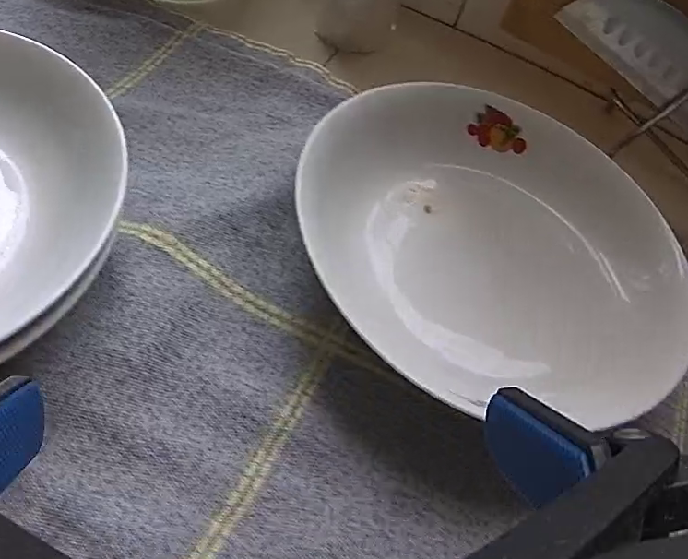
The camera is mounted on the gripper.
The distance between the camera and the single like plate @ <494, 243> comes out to 0.297 metres.
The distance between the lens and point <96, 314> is 0.220 metres.
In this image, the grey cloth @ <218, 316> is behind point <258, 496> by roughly 0.036 metres.
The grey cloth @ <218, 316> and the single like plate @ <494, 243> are 0.127 metres apart.
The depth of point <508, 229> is 0.305 metres.
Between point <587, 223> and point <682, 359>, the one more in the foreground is point <682, 359>.
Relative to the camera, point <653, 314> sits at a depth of 0.273 metres.
